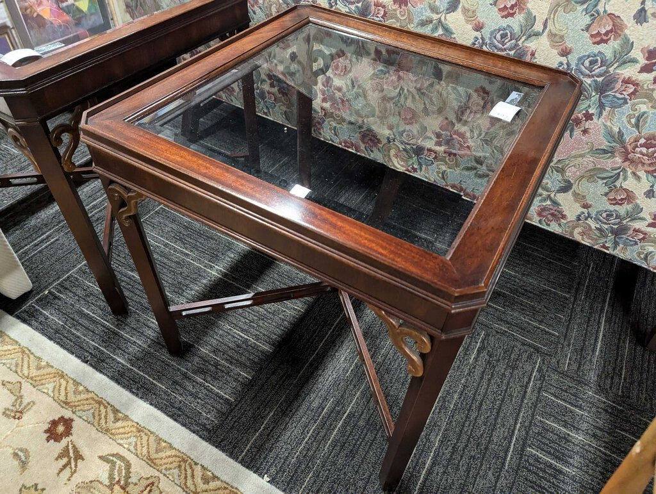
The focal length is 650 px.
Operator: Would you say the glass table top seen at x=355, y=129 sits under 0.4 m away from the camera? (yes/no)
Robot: No.
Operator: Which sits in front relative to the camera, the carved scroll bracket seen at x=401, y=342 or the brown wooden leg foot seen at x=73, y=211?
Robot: carved scroll bracket
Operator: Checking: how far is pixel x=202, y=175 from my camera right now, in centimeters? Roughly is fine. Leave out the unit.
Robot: 77
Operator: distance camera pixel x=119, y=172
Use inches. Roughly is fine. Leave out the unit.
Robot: 33
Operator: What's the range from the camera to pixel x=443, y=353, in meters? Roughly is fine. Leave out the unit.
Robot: 0.74
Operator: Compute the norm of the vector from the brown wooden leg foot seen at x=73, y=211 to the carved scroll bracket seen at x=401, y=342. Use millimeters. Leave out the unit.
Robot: 596
